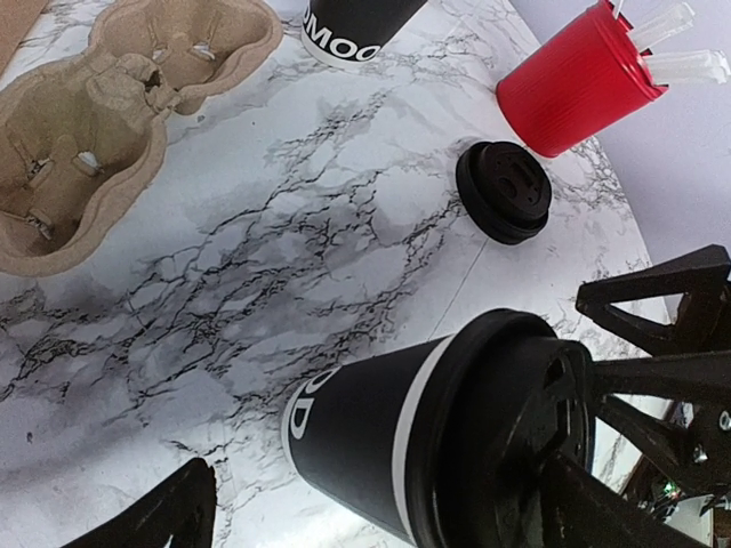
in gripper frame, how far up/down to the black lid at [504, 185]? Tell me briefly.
The gripper should go 0.038 metres up.
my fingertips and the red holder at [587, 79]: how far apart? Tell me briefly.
Roughly 0.351 metres.
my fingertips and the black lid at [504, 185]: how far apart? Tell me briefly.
Roughly 0.247 metres.
